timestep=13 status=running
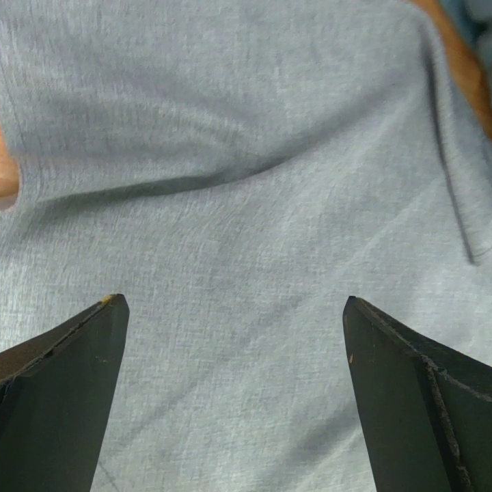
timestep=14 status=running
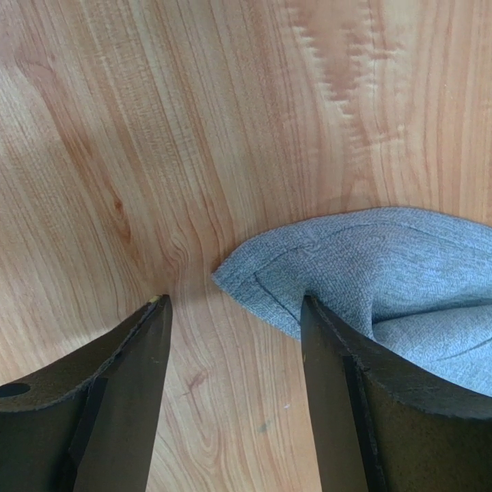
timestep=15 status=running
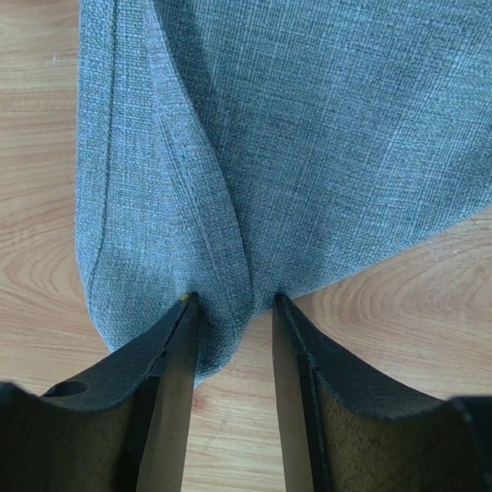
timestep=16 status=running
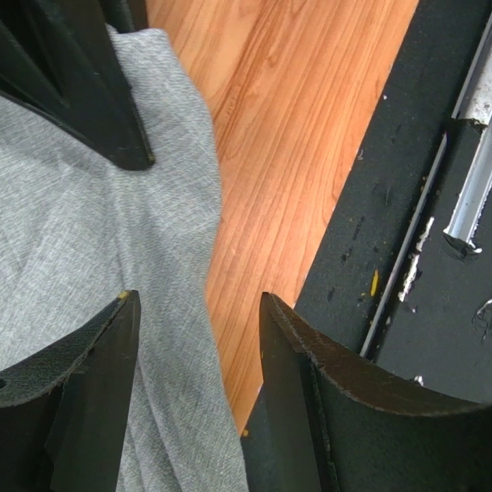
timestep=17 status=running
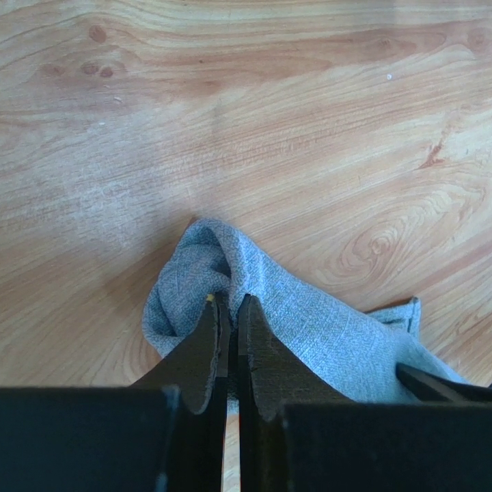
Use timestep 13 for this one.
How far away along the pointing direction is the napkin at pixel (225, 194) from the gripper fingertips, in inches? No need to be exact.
5 inches.
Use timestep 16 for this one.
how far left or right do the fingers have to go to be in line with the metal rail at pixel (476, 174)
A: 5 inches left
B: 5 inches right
B
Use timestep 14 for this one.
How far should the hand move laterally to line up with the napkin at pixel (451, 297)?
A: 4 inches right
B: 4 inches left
A
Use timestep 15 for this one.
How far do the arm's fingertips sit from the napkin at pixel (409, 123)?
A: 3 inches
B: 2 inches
A
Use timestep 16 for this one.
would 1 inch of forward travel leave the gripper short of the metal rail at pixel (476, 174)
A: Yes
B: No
A
